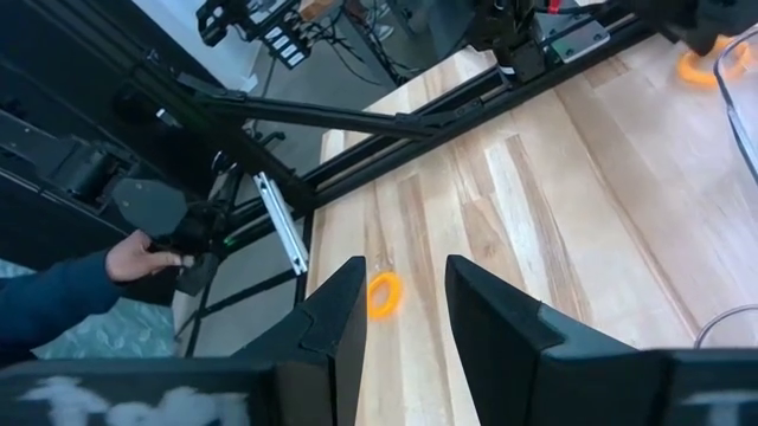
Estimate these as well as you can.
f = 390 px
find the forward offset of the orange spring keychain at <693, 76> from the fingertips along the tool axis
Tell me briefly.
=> Roughly 28.0 cm.
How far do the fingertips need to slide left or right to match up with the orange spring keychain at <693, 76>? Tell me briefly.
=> Probably 28.4 cm to the right.
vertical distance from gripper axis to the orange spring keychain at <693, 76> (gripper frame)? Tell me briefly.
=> Move 4.8 cm up.
